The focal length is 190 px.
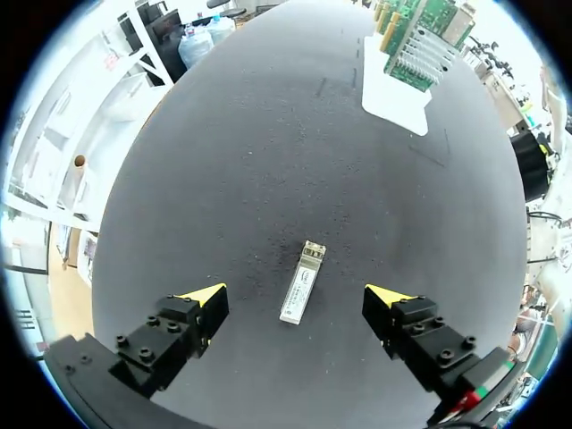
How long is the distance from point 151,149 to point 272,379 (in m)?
0.233

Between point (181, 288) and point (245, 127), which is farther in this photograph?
point (245, 127)

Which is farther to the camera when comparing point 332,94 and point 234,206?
point 332,94

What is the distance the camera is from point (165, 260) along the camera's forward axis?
12.0 centimetres

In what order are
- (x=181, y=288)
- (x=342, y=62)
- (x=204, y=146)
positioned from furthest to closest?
(x=342, y=62), (x=204, y=146), (x=181, y=288)

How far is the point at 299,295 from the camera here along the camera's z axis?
11.5cm

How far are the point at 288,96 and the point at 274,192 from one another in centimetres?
10.2

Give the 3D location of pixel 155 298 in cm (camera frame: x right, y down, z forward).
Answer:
(-11.3, 6.6, 11.2)

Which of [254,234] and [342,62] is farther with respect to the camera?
[342,62]

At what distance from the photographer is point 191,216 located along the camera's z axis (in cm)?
12.8

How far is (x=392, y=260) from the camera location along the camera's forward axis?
130 millimetres

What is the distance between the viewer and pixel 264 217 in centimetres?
13.1

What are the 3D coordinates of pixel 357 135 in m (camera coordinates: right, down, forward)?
(0.056, -0.074, 0.150)

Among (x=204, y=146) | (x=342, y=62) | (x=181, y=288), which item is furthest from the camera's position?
(x=342, y=62)

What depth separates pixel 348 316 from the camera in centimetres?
12.0

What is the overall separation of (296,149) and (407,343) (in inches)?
5.71

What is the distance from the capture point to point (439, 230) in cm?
13.7

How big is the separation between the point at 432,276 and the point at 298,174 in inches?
5.74

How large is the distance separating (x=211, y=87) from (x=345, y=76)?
15.4 cm

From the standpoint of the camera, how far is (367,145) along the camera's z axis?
5.86 inches

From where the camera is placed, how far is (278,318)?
117mm

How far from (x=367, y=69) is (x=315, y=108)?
121 millimetres

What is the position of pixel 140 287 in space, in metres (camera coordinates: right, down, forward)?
(-0.132, 0.059, 0.112)
